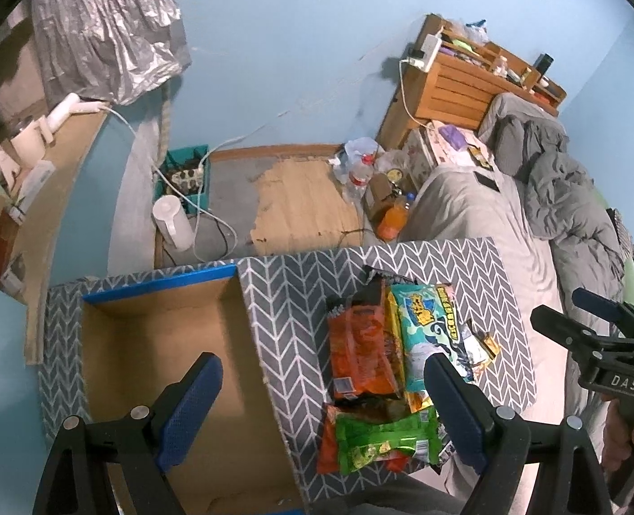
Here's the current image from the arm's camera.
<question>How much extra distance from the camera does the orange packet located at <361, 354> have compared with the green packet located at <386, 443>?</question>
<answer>About 63 millimetres.</answer>
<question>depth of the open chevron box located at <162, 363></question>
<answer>About 333 millimetres.</answer>
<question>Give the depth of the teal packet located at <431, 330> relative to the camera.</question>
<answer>About 346 millimetres.</answer>
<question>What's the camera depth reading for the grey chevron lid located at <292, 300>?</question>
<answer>About 411 millimetres.</answer>
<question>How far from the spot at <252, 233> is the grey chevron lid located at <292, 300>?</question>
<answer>About 883 millimetres.</answer>
